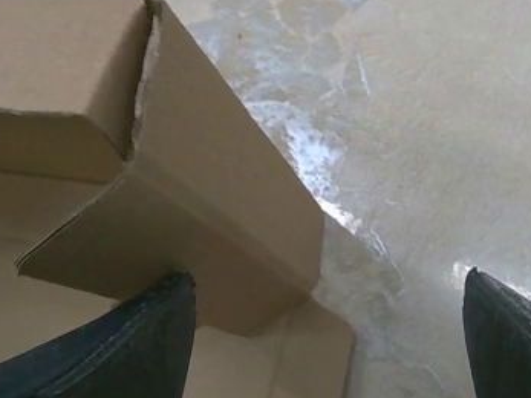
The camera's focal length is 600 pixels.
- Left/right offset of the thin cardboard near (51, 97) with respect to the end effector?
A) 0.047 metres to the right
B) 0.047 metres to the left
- B) 0.047 metres to the left
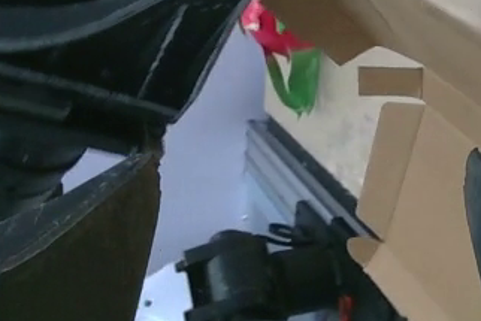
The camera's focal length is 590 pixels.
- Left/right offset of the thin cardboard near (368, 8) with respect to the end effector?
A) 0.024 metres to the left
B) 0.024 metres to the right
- B) 0.024 metres to the right
